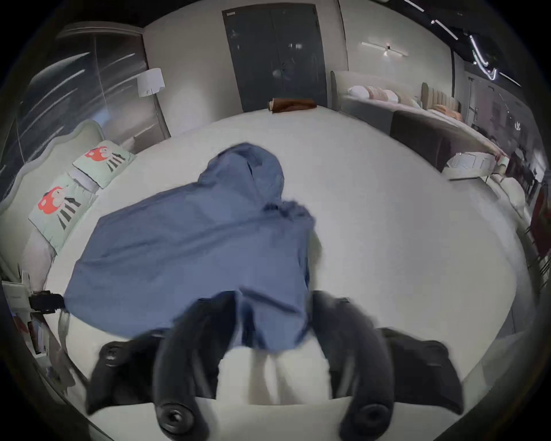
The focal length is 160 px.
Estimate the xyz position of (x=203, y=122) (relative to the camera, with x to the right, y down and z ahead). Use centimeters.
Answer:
(-121.4, -167.3, 226.7)

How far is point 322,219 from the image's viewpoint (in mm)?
210

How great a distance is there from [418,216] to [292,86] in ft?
9.587

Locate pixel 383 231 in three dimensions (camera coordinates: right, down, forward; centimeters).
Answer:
(14.0, 1.4, 18.1)

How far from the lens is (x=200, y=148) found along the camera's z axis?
0.536 meters

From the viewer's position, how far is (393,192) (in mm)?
229

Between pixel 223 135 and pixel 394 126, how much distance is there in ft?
5.293

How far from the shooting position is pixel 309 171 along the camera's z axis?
297 mm

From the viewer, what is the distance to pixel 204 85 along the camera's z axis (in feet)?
6.044

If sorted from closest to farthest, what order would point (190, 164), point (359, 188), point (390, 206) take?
point (390, 206) < point (359, 188) < point (190, 164)

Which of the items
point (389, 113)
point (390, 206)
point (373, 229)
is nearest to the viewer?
point (373, 229)

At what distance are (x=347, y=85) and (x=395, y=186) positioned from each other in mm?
2862

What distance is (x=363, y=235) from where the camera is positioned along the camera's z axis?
18.2 centimetres

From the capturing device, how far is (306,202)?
0.779 feet

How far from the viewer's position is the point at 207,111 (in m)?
2.158

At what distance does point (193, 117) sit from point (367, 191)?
298.4cm

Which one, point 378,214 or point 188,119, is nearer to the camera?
point 378,214

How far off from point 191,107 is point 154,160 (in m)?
2.246

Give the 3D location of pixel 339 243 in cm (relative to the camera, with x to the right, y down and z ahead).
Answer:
(7.5, 2.5, 18.1)

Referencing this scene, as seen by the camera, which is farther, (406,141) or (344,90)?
(344,90)

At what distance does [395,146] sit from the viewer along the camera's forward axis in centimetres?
36.4

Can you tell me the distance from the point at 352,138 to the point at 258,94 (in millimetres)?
2558
